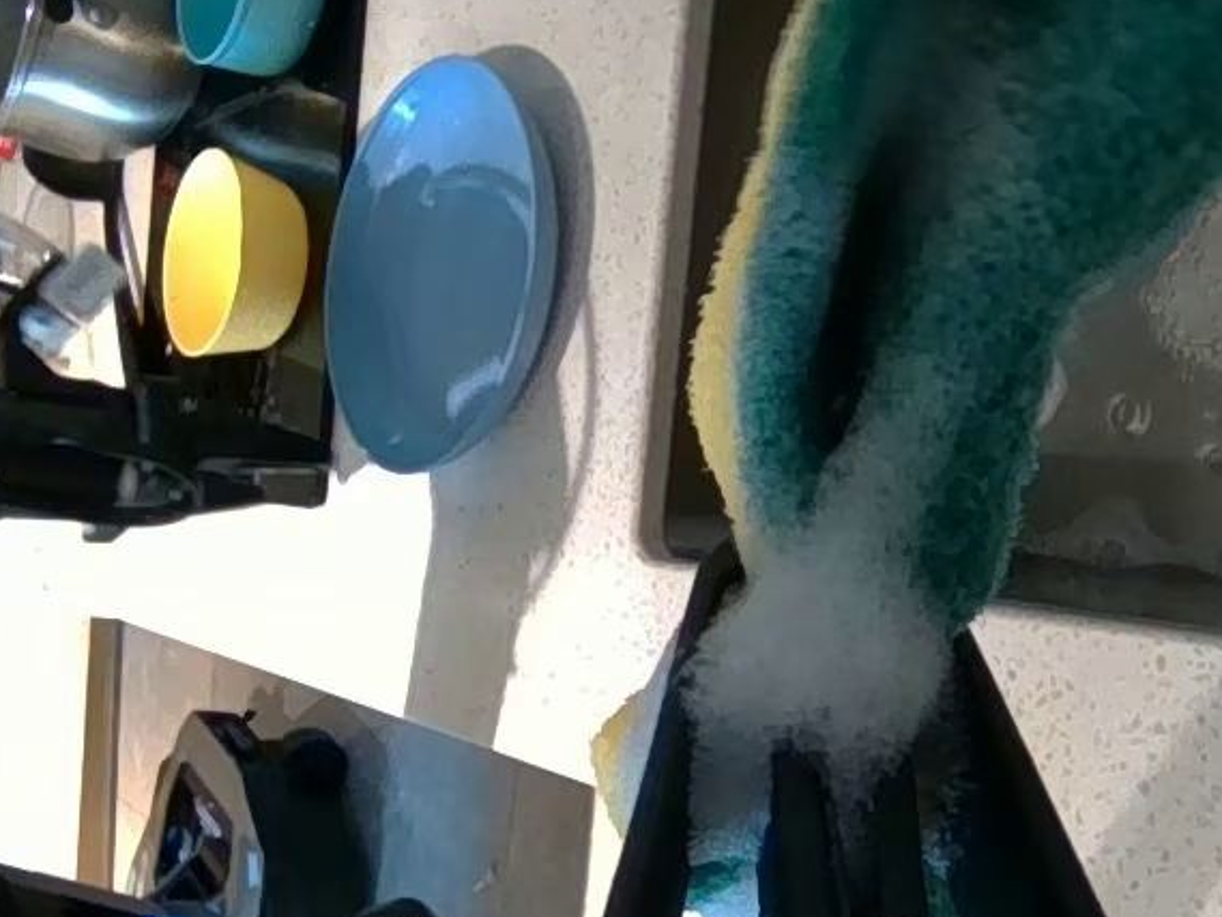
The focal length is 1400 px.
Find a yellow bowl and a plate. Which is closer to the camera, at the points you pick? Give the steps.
Yellow bowl: at (235, 233), depth ≈ 79.7 cm
Plate: at (445, 243), depth ≈ 71.5 cm
Comparison: 71.5 < 79.7
Answer: plate
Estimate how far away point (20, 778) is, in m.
1.31
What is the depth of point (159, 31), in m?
0.90
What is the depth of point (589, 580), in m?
0.62
